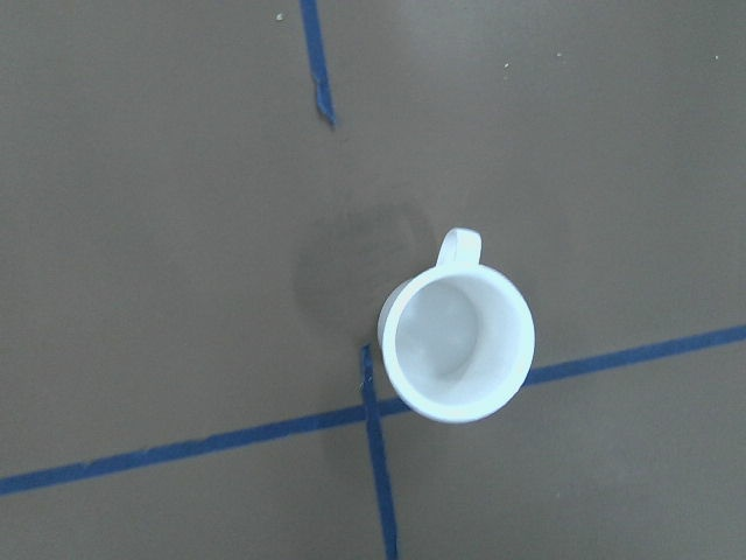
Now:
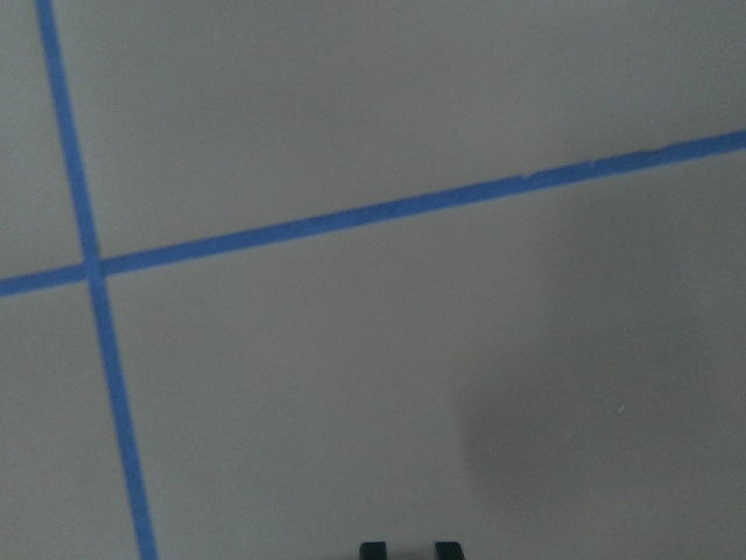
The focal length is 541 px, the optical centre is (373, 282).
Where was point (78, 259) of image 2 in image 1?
out of view
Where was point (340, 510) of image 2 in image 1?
out of view
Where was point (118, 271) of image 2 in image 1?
out of view
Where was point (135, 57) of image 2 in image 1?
out of view
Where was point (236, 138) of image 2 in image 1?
out of view
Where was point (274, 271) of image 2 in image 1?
out of view
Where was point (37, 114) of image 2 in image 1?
out of view
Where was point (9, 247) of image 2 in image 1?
out of view
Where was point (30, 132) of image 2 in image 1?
out of view
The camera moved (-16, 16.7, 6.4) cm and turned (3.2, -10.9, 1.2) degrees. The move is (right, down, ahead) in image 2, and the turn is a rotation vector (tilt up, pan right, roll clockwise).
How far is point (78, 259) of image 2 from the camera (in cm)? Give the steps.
Same point in image 1: out of view, so can't triangulate
Estimated depth ≈ 29.3 cm
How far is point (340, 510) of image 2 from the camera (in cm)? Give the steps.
Same point in image 1: out of view, so can't triangulate
Estimated depth ≈ 27.6 cm
